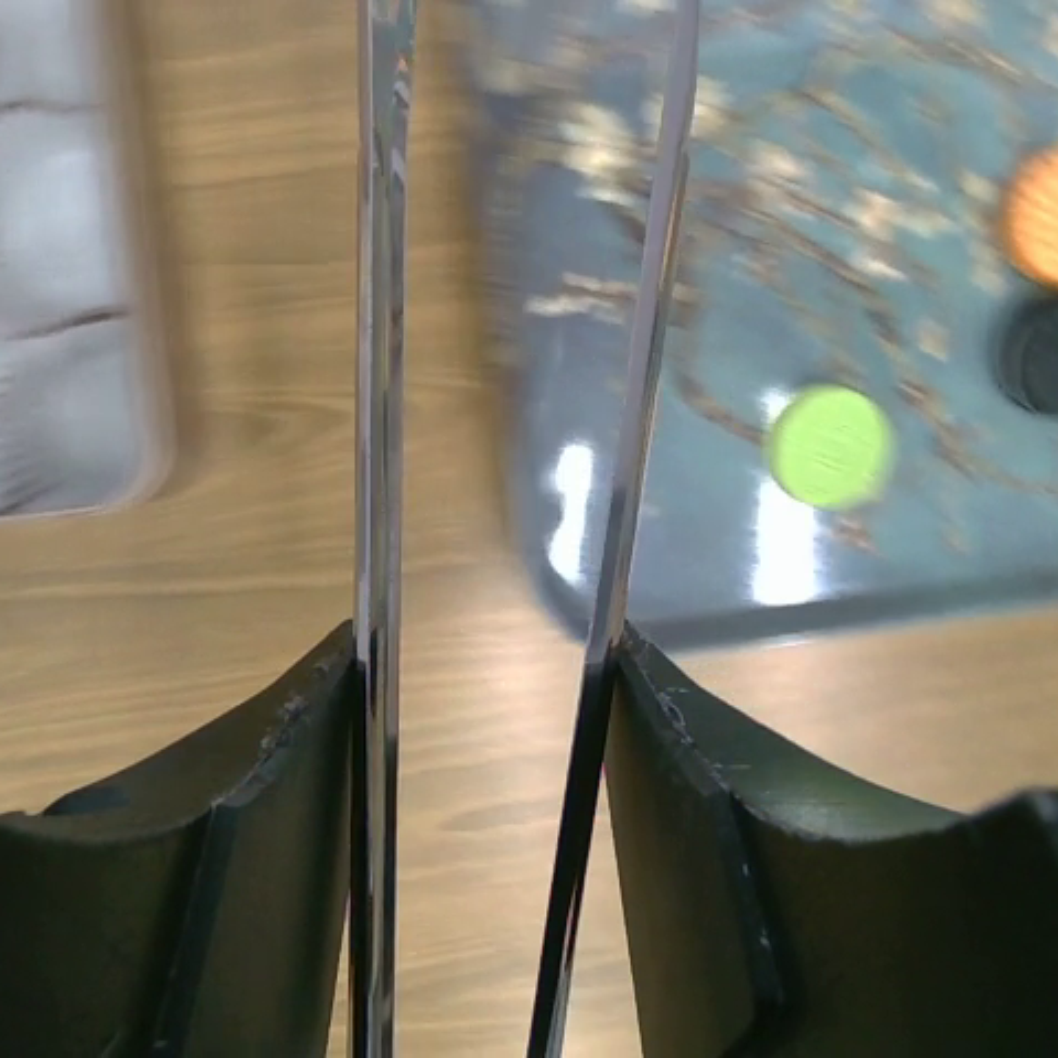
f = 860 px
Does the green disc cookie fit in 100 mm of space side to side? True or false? true
